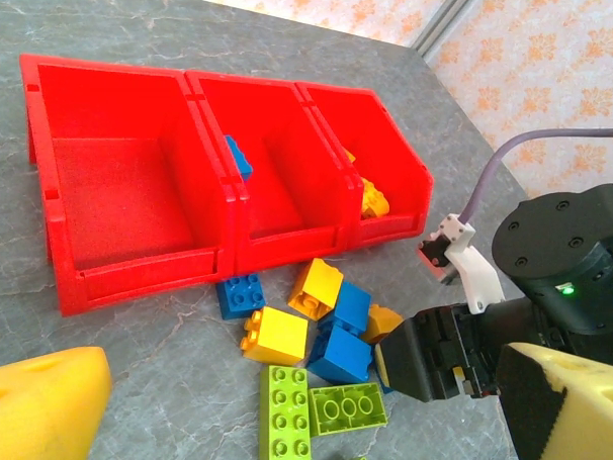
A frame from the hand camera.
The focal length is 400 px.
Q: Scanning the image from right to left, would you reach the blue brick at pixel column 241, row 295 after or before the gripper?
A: After
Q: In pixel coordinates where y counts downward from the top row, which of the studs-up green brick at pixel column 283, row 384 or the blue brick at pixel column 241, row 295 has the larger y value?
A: The studs-up green brick
